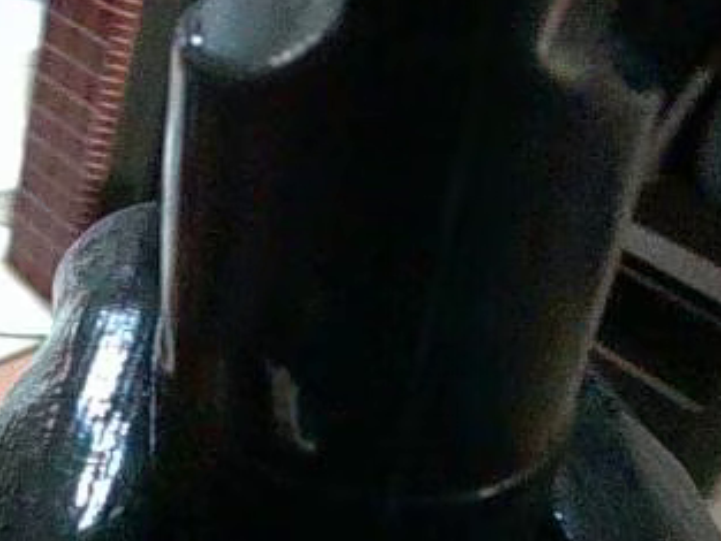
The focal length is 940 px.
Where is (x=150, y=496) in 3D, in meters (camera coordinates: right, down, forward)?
(-0.013, 0.014, 0.059)

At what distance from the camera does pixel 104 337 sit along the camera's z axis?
0.066m

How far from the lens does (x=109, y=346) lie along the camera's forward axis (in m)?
0.065

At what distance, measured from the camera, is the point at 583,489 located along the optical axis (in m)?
0.065

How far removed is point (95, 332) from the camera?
2.60 inches

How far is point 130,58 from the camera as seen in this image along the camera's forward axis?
3.819 feet

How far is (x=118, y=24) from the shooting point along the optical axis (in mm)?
1123

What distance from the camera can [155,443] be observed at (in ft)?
0.198

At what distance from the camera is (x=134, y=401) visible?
2.46 inches

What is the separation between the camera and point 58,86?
1.214m
